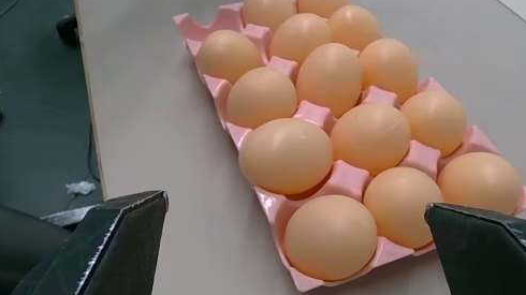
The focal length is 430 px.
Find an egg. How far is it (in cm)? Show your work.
Location: (330, 237)
Edge pixels: (283, 238), (377, 238)
Span in pixels = 377 - 283 = 94 px
True span ≈ 4.3 cm
Distance = focal length · true span / span in pixels = 430 · 4.3 / 94 = 19.7 cm
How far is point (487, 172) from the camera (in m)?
0.21
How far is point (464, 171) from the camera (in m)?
0.22
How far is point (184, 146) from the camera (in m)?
0.28
